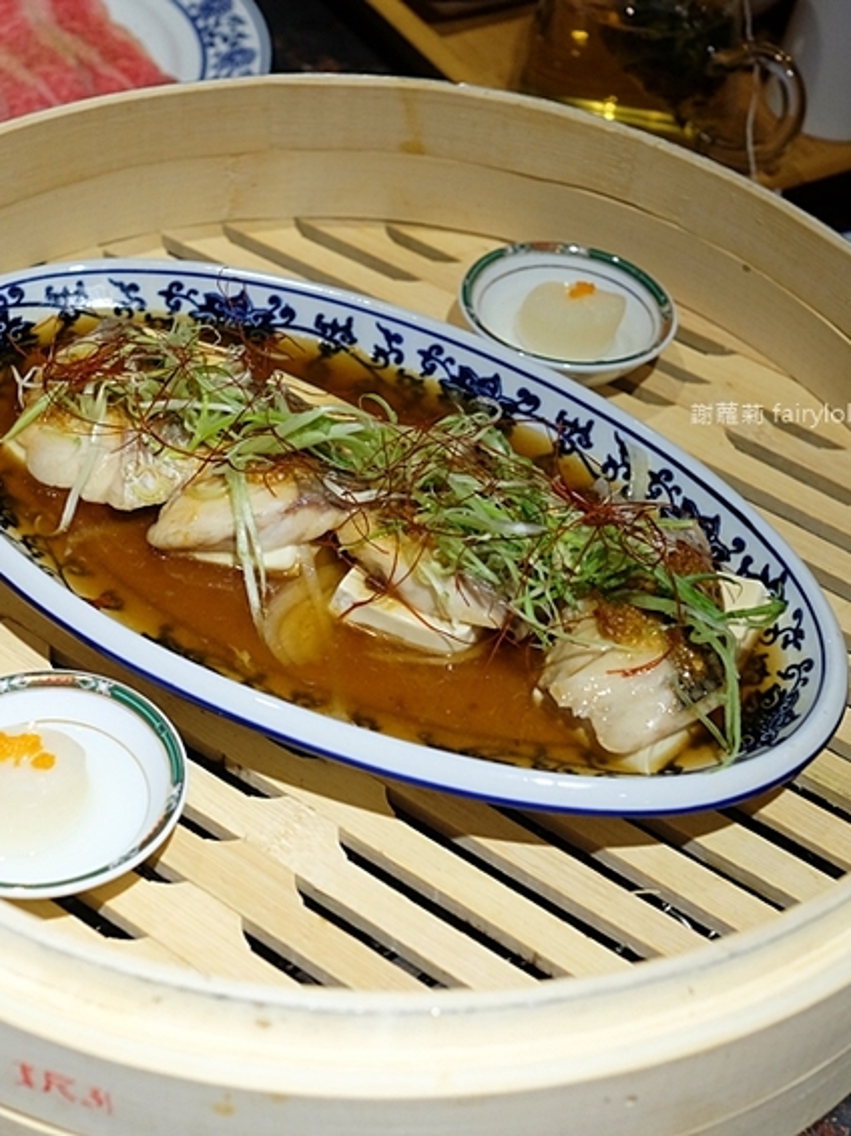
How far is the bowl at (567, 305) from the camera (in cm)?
67.3
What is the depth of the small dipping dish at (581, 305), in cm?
67.3
